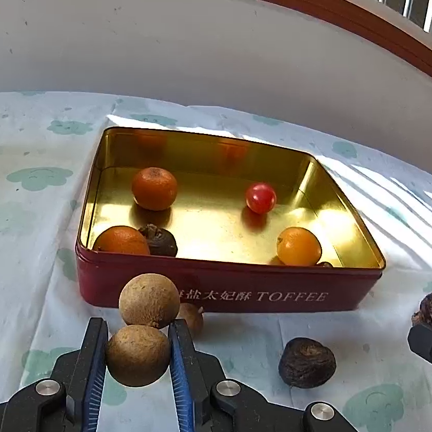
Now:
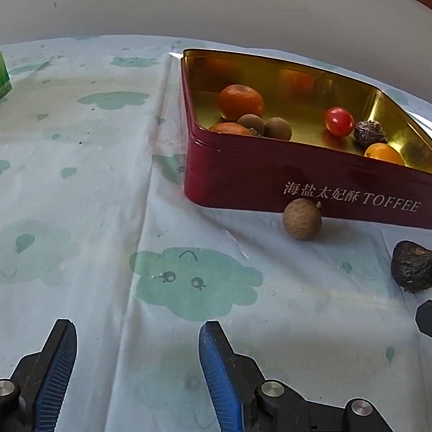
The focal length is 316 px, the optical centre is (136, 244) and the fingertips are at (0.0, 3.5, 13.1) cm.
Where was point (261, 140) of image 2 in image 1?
[139, 259]
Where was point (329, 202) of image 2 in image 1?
[218, 302]
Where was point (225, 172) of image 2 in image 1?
[110, 279]
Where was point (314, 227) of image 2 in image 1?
[192, 333]
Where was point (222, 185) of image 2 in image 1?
[110, 287]
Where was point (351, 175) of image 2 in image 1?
[247, 275]
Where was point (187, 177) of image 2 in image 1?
[80, 278]
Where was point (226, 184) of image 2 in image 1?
[113, 287]
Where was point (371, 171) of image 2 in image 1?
[269, 271]
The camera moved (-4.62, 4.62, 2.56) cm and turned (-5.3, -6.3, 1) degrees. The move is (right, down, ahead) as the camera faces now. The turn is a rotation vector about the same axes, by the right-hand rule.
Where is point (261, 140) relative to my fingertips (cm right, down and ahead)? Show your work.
In image 1: (139, 259)
Lens distortion: too large to triangulate
Depth ~ 15.3 cm
Right of the camera ~ 6.7 cm
Down from the camera ~ -5.6 cm
Offset = (right, down, depth) - fingertips = (6.7, -5.6, 15.3) - (0.0, 3.5, 13.1) = (6.7, -9.1, 2.2) cm
Would closing now pinch that exact spot? no
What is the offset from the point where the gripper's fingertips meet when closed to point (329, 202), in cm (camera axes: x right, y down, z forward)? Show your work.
In image 1: (218, 302)
Lens distortion: too large to triangulate
Depth ~ 17.6 cm
Right of the camera ~ 12.6 cm
Down from the camera ~ -2.7 cm
Offset = (right, down, depth) - fingertips = (12.6, -2.7, 17.6) - (0.0, 3.5, 13.1) = (12.6, -6.2, 4.5) cm
Would closing now pinch that exact spot? no
